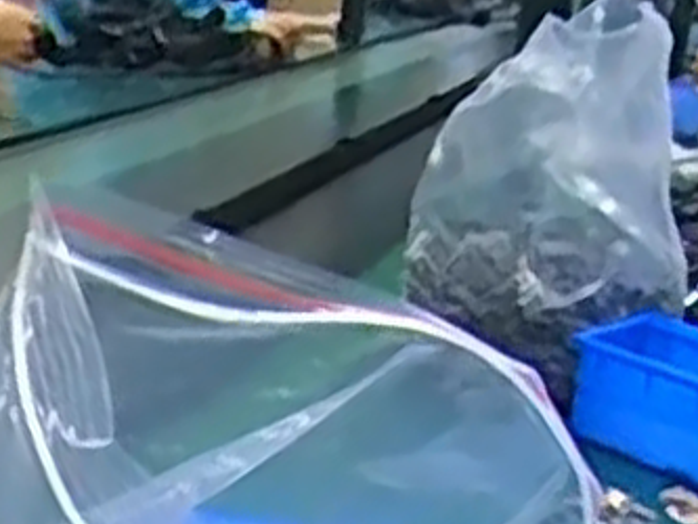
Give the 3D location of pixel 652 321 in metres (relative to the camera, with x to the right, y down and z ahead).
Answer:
(0.218, 0.042, 1.070)

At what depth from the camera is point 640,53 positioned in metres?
1.013

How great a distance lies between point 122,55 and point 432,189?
1.698m

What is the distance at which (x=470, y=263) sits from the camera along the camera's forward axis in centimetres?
108.1

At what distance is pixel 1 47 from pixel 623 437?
4.687 ft

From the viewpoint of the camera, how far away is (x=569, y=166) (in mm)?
1140

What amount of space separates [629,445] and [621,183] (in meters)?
0.205

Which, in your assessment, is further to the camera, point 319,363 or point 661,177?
point 661,177

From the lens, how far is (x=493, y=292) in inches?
41.40

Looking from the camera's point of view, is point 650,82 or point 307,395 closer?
point 307,395

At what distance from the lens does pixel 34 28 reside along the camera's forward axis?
2223 mm

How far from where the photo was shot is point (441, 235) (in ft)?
3.660

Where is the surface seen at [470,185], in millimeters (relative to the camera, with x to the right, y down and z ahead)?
(89, -55, 1102)

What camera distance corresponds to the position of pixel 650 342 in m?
1.056

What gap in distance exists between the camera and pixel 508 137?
1.074 m

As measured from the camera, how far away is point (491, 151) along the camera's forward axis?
3.546 ft

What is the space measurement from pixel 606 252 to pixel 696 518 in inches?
10.05

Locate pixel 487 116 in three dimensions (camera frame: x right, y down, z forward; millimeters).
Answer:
(96, -100, 1051)

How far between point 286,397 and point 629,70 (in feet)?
2.376

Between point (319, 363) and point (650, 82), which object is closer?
point (319, 363)

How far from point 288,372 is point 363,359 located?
0.066 ft
